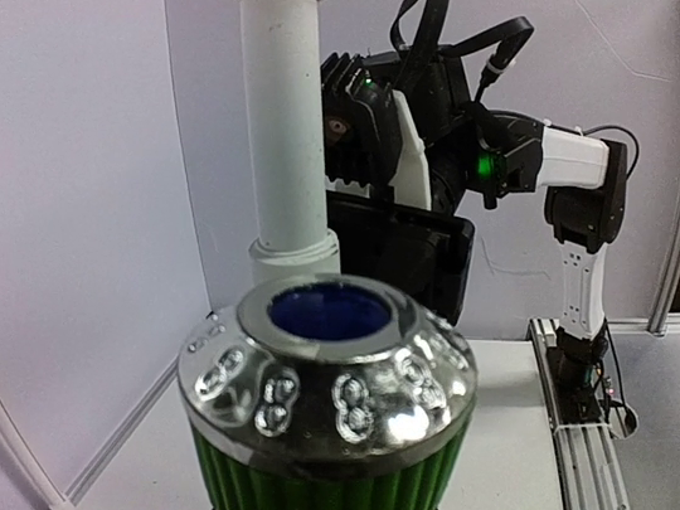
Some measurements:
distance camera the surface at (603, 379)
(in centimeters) approx. 64.5cm
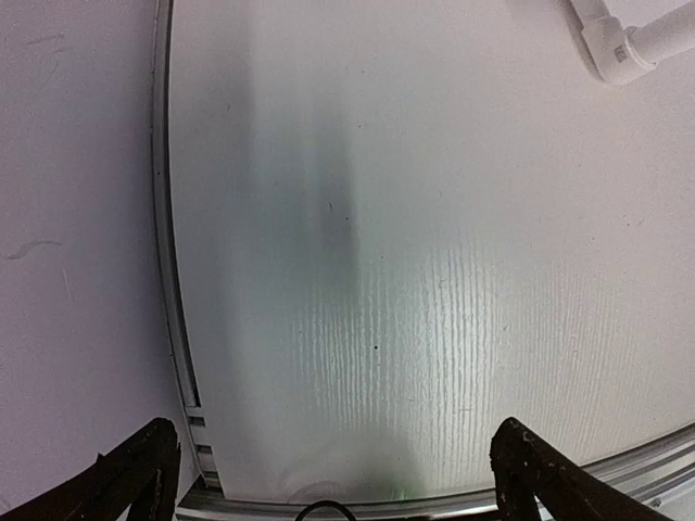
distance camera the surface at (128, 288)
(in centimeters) approx. 23.0cm
